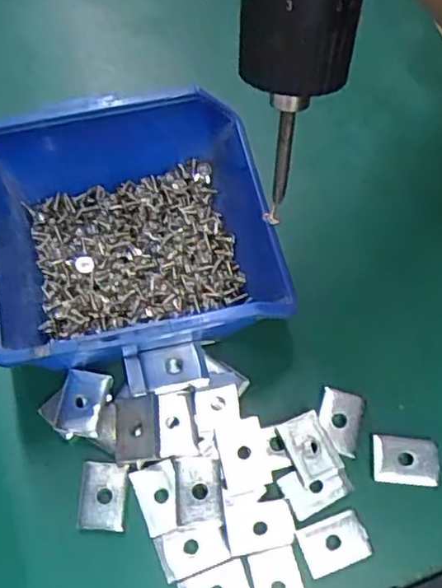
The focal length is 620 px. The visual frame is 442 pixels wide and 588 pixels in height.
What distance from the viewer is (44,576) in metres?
0.248

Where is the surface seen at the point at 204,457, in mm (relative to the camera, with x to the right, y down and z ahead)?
(-7, 70, 263)

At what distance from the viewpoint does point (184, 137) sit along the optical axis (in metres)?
0.296

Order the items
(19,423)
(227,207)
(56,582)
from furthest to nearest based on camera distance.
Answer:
1. (227,207)
2. (19,423)
3. (56,582)

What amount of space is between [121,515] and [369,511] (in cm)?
10.5

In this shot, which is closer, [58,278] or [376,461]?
[376,461]

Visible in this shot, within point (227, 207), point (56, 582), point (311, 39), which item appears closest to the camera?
point (311, 39)

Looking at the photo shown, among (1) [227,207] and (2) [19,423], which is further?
(1) [227,207]

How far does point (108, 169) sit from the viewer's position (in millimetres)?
301

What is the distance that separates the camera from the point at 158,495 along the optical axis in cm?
26.0

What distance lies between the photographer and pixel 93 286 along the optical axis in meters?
0.288

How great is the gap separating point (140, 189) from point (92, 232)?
3.2 cm

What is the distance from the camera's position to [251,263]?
0.286 m

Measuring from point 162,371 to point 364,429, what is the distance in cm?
9.4

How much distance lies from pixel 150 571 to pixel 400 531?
106mm

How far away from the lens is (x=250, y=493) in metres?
0.260

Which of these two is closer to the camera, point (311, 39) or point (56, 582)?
point (311, 39)

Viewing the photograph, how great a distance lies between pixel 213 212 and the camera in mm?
299

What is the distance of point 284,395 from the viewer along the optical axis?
284 millimetres

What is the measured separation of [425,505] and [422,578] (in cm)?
2.9

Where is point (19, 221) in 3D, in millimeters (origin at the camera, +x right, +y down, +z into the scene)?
(-96, -34, 297)

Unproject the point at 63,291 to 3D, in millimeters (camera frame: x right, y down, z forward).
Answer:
(-75, -1, 292)

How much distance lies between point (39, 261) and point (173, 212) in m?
0.069
